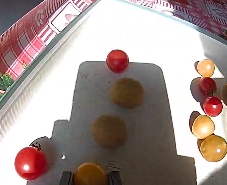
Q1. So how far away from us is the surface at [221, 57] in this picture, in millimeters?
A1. Approximately 260 mm

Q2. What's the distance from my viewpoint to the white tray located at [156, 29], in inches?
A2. Approximately 10.3 in

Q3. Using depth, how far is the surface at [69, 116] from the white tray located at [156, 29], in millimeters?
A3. Approximately 171 mm

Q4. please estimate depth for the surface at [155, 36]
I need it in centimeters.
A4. Approximately 26.3 cm

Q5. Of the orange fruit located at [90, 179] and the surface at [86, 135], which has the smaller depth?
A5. The orange fruit located at [90, 179]

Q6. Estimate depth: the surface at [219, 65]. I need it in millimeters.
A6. Approximately 257 mm

